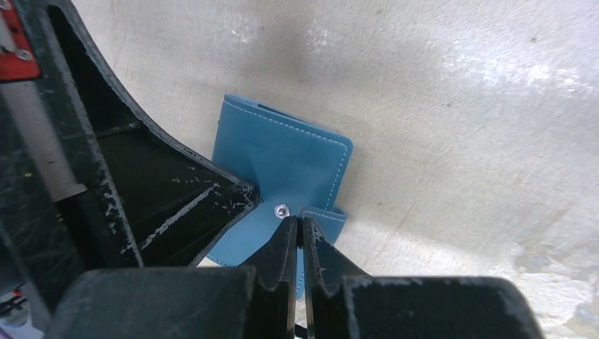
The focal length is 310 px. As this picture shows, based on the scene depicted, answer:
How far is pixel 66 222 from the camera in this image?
3.06 inches

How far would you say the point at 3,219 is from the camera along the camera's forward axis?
64 mm

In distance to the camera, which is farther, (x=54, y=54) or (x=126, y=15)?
(x=126, y=15)

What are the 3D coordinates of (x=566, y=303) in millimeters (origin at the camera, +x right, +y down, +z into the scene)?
(138, 68, 160)

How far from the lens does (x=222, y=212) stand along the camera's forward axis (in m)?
0.148

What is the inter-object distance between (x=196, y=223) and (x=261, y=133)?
0.193ft

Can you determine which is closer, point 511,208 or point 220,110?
point 511,208

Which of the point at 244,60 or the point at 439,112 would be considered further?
the point at 244,60

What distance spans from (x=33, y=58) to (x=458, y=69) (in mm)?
155

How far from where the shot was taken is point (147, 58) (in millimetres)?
190

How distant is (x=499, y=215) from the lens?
0.157 meters

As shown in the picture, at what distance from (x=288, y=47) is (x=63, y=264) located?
13.6 cm

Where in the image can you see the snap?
(282,209)

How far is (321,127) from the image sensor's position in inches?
6.73

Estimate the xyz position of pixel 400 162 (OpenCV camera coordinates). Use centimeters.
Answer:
(5.1, -0.6, 16.4)

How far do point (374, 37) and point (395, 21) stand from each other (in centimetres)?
1.2

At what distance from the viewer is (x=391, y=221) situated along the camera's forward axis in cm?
17.5

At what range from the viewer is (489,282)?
0.033 metres
